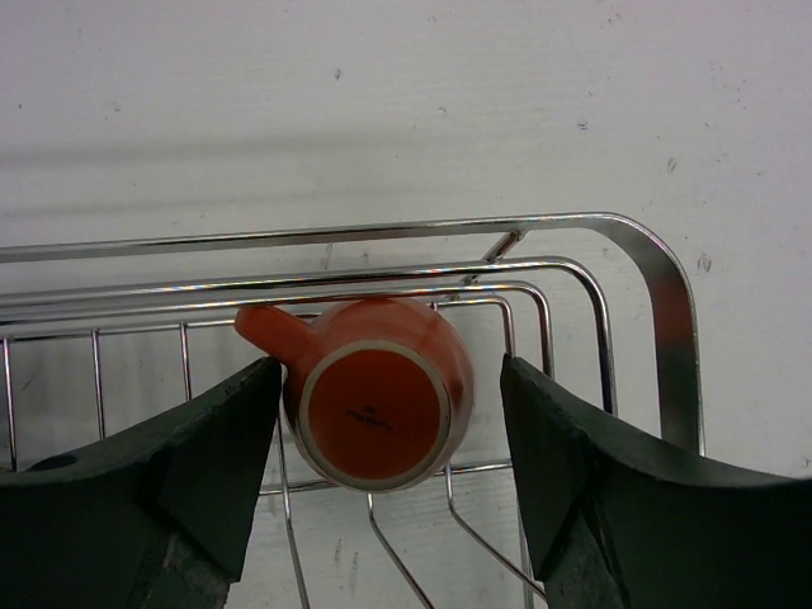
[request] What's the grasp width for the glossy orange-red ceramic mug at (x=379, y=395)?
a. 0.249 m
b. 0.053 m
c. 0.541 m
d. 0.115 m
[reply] b.
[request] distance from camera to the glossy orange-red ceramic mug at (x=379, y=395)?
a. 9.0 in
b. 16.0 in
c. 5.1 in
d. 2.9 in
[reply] c.
